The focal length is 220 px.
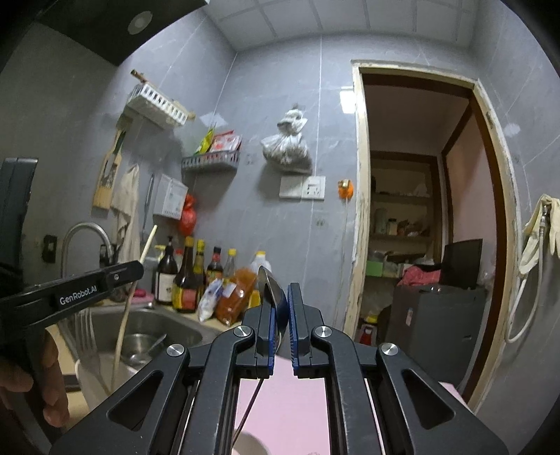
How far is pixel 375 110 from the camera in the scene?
155.4 centimetres

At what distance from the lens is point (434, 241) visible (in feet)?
5.220

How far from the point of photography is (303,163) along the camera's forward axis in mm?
754

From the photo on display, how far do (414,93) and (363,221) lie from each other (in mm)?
1369

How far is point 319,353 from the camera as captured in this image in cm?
7.3

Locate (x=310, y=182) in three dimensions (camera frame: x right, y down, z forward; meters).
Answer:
(0.122, -0.188, 0.773)

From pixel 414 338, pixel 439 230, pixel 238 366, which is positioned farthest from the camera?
pixel 439 230

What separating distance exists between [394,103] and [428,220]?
111.9cm

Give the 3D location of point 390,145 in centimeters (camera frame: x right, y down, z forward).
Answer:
(111.5, -87.6, 180.4)

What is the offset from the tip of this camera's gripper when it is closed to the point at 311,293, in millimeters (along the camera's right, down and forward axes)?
(116, 173, 598)

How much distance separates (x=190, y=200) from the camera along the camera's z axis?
880 millimetres

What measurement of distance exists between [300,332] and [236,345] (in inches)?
1.02

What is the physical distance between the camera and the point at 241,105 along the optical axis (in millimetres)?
962

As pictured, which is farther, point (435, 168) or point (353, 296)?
point (435, 168)

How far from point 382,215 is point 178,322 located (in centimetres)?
187.8

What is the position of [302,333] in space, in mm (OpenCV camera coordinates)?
(10, 40, 80)

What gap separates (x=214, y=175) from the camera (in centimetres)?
94.6

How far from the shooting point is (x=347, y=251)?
708 mm

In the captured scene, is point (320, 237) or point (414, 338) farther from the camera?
point (414, 338)

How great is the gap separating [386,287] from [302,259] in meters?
1.395

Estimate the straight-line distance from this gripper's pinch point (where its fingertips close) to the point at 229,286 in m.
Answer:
0.600

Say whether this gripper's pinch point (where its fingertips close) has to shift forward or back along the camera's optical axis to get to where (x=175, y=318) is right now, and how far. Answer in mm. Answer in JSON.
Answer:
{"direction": "forward", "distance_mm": 468}

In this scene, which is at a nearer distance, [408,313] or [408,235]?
[408,313]

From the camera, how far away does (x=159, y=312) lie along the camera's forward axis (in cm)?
61.8

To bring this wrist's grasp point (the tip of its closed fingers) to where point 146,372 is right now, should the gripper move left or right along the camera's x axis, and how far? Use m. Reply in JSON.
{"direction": "left", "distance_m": 0.045}

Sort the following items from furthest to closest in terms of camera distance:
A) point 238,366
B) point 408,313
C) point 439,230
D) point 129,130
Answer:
point 439,230 > point 408,313 > point 129,130 > point 238,366

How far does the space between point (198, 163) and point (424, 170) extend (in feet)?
6.735
